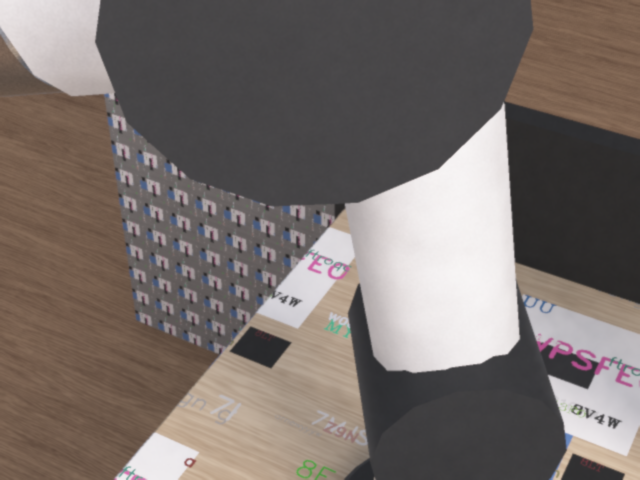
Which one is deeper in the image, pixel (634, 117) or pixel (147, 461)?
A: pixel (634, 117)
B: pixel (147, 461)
A
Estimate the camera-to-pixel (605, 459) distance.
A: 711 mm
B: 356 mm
A
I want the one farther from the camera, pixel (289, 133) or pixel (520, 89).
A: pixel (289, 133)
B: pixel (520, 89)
B
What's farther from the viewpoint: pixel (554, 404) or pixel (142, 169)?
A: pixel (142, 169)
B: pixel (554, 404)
A
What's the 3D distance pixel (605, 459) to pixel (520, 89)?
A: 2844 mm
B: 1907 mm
B
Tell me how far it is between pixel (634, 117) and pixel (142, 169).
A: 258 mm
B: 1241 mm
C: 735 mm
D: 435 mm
B
